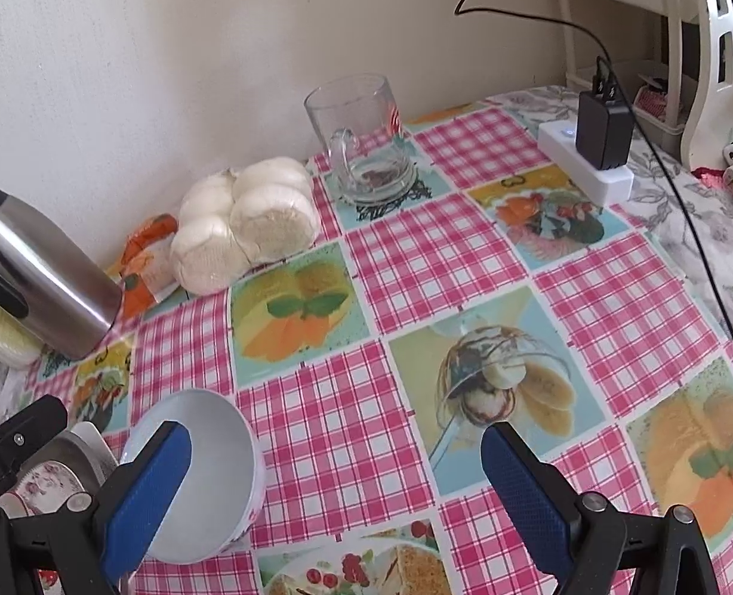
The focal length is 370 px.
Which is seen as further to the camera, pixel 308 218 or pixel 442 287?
pixel 308 218

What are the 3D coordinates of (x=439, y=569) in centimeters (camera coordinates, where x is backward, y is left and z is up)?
(-16.0, -4.5, -14.9)

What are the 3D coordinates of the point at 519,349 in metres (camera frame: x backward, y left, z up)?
(-0.230, -0.103, -0.033)

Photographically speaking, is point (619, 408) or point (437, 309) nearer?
point (619, 408)

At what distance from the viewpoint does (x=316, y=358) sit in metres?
0.269

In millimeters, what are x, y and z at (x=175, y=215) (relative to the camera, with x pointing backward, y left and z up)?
(-476, 277, 125)

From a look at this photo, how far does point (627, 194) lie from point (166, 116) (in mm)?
538

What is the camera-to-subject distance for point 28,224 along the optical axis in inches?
10.71

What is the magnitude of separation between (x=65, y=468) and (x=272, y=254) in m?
0.271

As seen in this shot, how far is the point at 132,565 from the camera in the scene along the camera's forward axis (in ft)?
0.180

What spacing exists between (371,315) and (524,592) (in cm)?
22.0

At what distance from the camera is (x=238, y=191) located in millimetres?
329

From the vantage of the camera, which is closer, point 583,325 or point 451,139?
point 583,325

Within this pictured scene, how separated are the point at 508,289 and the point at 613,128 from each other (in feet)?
0.577

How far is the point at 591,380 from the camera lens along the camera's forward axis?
0.202 m

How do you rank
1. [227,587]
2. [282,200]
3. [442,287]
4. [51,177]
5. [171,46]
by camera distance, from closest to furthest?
1. [227,587]
2. [442,287]
3. [282,200]
4. [171,46]
5. [51,177]

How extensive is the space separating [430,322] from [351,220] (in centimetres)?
14.8

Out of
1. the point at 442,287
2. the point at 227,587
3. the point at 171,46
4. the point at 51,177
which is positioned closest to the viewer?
the point at 227,587

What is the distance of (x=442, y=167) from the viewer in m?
0.374

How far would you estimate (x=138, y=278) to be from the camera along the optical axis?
0.339 meters

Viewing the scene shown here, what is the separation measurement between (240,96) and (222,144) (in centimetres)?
7.4

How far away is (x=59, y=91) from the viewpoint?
29.1 cm

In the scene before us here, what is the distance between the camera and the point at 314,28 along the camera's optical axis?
372mm
